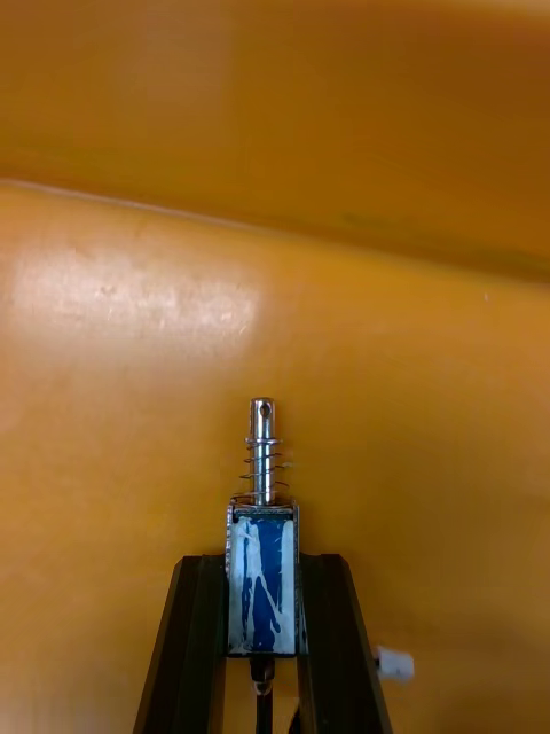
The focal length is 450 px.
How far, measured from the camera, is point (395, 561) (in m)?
0.10

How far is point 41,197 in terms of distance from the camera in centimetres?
11.4

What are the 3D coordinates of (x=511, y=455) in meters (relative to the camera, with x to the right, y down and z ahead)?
(0.059, 0.024, 0.107)

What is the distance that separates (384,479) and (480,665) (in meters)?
0.05

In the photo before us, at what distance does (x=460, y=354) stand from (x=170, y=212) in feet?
0.26

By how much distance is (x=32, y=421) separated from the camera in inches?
4.27

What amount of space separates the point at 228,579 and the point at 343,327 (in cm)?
6.2

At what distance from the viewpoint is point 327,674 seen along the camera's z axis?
70 mm

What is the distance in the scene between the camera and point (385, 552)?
105 millimetres

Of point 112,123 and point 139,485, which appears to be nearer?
point 112,123

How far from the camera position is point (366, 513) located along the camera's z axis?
0.11 meters

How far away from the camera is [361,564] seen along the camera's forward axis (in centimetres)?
10.5

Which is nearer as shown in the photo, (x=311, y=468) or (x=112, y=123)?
(x=112, y=123)

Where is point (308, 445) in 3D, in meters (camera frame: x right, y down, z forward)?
(0.011, 0.021, 0.107)

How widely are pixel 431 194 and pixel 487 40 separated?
3.3 cm

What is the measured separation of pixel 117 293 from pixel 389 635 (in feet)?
0.34

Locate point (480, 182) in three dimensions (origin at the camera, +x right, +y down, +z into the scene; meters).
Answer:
(0.038, -0.030, 0.079)

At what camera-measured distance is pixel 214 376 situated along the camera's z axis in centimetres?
10.9

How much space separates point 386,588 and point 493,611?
25mm

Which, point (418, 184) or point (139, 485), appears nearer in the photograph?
point (418, 184)

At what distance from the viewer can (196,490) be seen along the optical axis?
106mm
